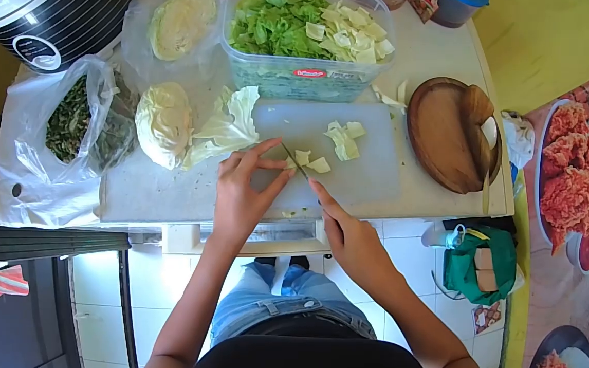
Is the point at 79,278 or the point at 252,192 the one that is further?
the point at 79,278

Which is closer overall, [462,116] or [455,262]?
[462,116]

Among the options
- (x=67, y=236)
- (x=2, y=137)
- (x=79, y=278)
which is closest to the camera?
(x=2, y=137)

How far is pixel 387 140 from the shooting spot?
0.46 metres

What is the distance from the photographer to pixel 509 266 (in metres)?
1.14

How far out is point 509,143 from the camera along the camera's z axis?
125.8 centimetres

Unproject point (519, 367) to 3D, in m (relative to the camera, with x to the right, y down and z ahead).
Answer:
(1.252, 0.939, 1.163)

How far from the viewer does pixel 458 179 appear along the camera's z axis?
456mm

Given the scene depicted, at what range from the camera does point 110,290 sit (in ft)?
3.85

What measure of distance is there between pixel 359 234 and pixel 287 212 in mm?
109

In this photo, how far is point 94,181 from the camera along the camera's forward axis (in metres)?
0.39

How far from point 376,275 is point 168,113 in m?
0.32

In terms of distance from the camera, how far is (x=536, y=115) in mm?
1233

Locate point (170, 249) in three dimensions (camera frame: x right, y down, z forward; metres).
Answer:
(-0.175, 0.092, 0.418)

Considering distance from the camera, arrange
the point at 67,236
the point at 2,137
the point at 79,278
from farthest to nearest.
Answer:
the point at 79,278
the point at 67,236
the point at 2,137

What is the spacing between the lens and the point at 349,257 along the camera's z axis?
36.1cm

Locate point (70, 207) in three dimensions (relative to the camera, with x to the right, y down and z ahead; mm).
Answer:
(-326, 28, 377)

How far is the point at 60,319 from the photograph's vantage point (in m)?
0.99

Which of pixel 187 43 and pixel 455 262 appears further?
pixel 455 262

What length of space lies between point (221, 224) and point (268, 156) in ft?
0.35

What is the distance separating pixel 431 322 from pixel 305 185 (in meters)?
0.25

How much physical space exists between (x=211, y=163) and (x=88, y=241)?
772 millimetres

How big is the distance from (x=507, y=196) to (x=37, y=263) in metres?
1.72
